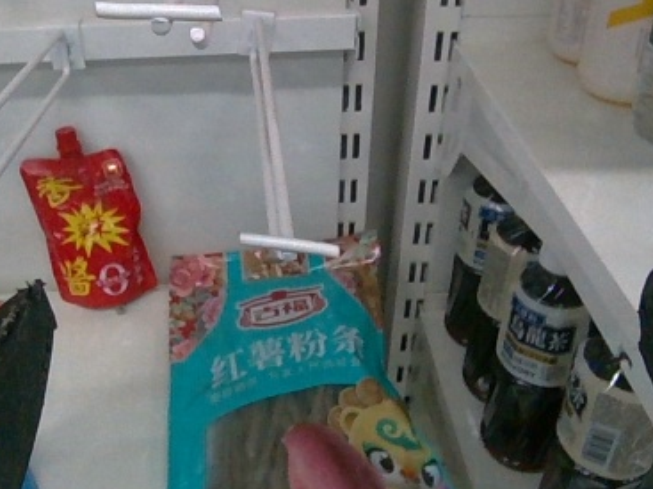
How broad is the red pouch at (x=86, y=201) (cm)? Approx. 8.8 centimetres
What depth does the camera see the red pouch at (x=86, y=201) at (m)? Approx. 0.636 metres
